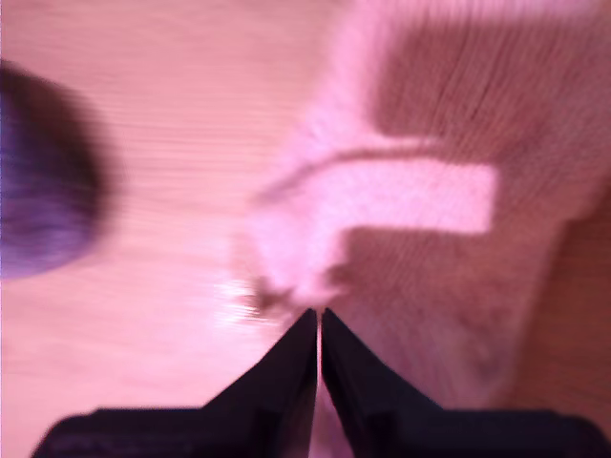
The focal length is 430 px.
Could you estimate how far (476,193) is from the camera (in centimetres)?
17.0

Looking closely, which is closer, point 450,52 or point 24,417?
point 450,52

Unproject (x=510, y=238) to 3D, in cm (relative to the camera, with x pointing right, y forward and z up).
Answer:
(7.8, 17.0, -0.3)

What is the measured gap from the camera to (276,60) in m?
0.179

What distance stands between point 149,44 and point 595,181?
18.8cm

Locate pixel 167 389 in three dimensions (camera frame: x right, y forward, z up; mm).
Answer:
(-66, 198, -72)

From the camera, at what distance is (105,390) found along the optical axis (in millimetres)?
202

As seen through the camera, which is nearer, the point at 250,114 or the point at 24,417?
the point at 250,114

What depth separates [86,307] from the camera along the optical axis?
0.657 feet

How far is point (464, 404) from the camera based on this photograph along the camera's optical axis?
0.174 meters

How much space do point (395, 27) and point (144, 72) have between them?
0.107 m

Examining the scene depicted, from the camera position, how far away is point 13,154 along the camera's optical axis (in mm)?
155

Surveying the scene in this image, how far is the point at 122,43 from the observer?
0.613 feet

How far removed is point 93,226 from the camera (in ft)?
0.609

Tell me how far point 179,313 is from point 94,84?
0.108m

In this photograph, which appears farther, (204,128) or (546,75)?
(204,128)

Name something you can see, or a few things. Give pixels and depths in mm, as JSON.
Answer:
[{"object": "fuzzy pink socks", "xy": [429, 192], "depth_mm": 173}]

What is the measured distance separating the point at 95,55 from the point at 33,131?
0.045 metres
